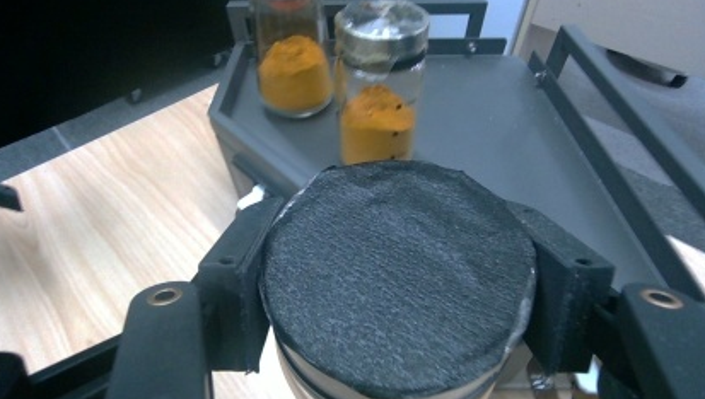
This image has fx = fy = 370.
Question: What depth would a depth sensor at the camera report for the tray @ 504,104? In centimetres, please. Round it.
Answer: 37 centimeters.

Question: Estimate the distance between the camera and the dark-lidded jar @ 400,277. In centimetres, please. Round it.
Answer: 7 centimeters.

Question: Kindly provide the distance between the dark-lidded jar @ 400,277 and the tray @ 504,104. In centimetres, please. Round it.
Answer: 35 centimeters.

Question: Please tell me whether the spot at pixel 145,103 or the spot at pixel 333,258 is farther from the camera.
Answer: The spot at pixel 145,103.

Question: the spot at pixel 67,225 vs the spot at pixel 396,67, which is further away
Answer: The spot at pixel 67,225.

